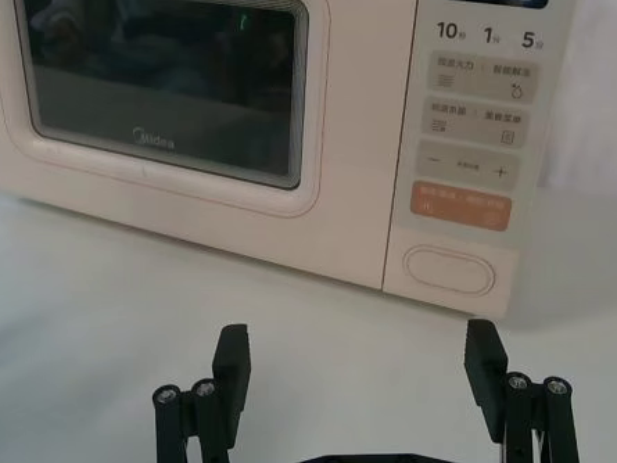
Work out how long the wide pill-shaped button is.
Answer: The longest side of the wide pill-shaped button is approximately 5.8 centimeters.
